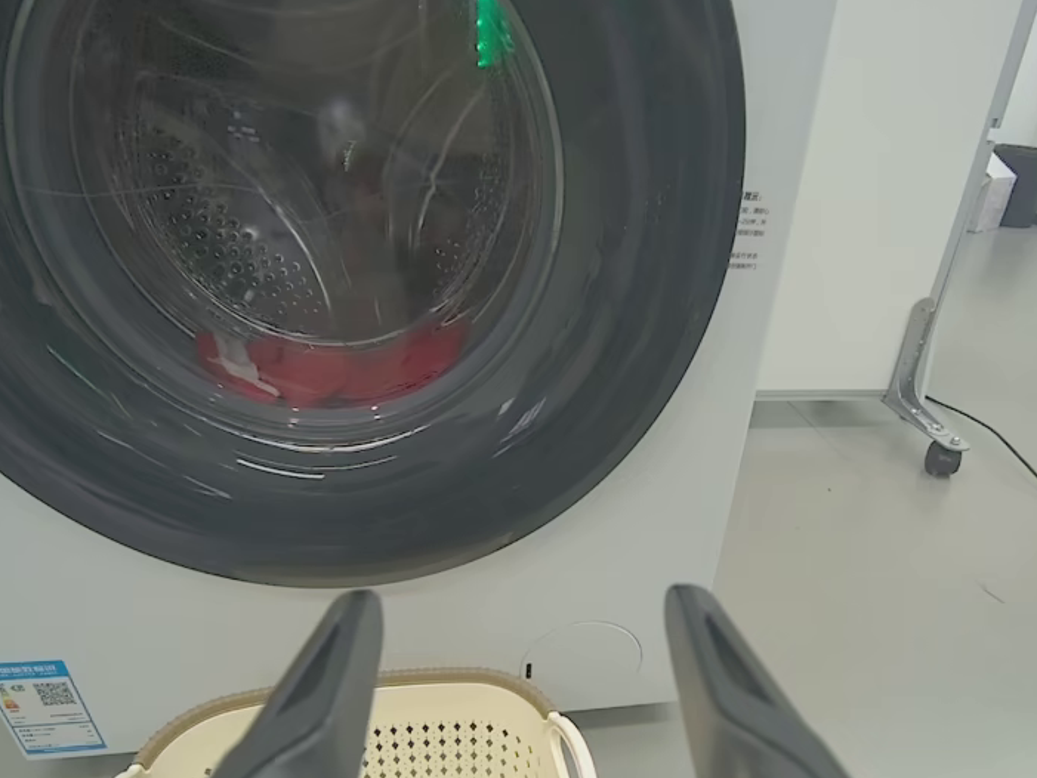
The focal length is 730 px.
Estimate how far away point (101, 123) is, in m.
0.387
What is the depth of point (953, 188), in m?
0.987
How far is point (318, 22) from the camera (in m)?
0.375
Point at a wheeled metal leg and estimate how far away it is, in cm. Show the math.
Position in the image: (903, 397)
Edge pixels: (905, 335), (938, 476)
Size in the image = sqrt((938 - 905)**2 + (476 - 335)**2) = 145 px
Physical size ~ 22.6 cm
Depth = focal length * physical size / size in the image = 730 * 22.6 / 145 = 113.8 cm
